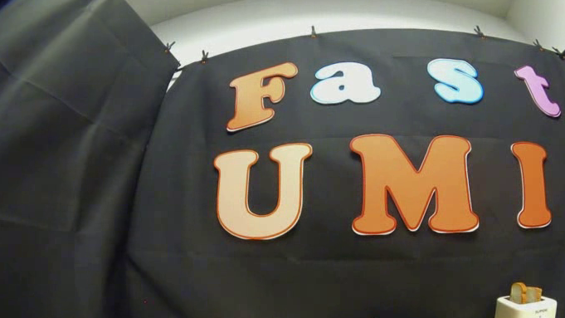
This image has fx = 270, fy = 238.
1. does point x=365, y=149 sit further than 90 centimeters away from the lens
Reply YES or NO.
NO.
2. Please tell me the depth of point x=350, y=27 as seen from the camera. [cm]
121.7 centimeters.
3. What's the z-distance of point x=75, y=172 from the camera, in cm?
62.7 centimeters.
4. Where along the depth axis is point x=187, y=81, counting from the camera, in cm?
118.7 centimeters.
